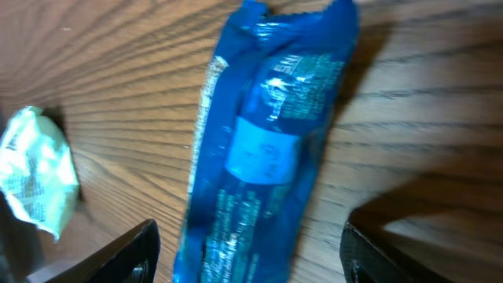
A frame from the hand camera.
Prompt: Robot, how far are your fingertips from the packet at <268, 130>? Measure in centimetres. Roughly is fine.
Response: Distance is 5 centimetres.

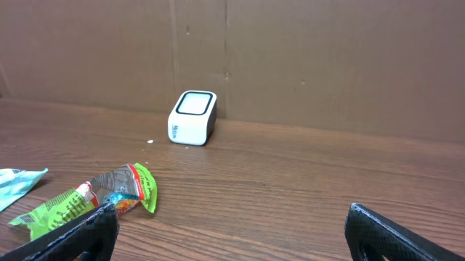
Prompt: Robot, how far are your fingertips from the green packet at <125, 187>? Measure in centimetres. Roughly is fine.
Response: Distance is 28 centimetres.

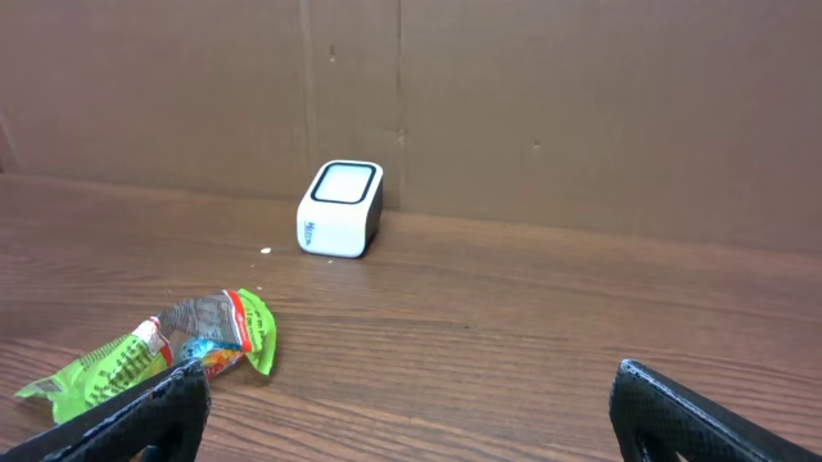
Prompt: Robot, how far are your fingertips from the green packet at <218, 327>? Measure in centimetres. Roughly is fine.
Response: Distance is 29 centimetres.

